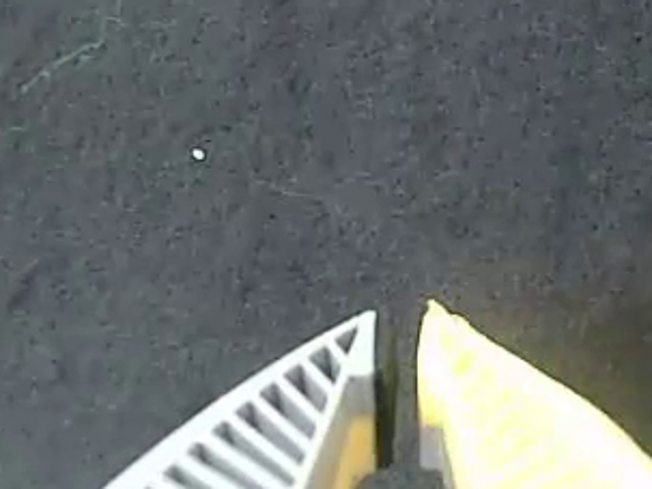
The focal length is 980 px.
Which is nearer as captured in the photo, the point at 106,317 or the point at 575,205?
the point at 575,205

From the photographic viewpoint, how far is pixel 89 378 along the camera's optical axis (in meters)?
0.18

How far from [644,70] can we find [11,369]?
0.13m

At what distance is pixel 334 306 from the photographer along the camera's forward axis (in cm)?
17.1

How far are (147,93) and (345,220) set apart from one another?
0.164 feet

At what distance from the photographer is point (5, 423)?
0.19 metres

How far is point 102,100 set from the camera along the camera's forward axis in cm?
19.7

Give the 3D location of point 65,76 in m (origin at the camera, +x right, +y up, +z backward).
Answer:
(-0.052, 0.034, -0.202)

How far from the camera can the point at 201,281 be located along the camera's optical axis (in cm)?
18.0

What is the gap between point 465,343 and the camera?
122mm

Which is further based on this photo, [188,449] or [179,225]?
[179,225]

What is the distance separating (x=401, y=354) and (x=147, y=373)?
0.05 meters

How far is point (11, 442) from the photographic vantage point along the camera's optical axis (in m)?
0.18

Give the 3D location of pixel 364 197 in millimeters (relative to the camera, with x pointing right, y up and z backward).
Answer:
(7, 8, -174)

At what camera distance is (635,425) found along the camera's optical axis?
0.15 m

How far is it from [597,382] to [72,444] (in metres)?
0.09

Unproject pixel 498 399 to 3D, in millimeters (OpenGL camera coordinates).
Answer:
(20, -18, -111)

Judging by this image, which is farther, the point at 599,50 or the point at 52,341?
the point at 52,341

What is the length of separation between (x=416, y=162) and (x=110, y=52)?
0.07m

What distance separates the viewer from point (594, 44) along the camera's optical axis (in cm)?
16.7

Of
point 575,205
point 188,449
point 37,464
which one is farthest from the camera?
point 37,464

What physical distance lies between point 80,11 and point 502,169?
0.10 meters

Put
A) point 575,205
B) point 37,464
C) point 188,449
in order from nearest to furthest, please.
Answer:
1. point 188,449
2. point 575,205
3. point 37,464
